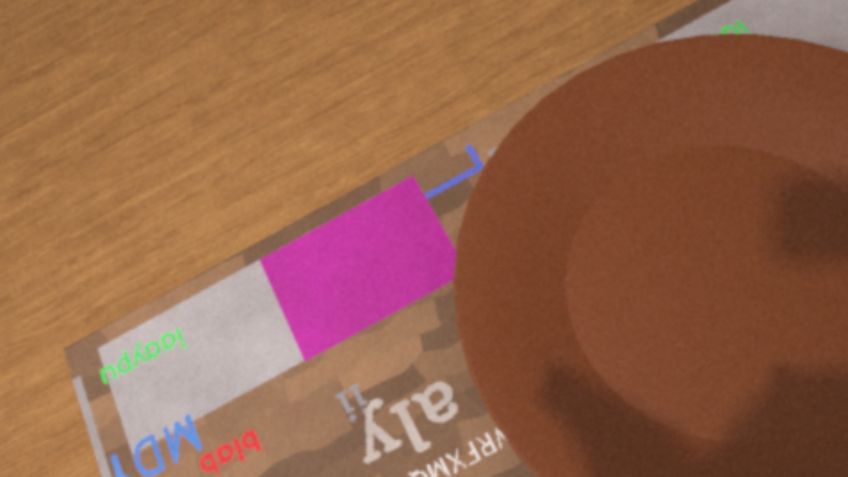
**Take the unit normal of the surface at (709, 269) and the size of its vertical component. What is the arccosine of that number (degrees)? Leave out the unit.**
0

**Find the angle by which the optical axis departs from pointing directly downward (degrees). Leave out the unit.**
24

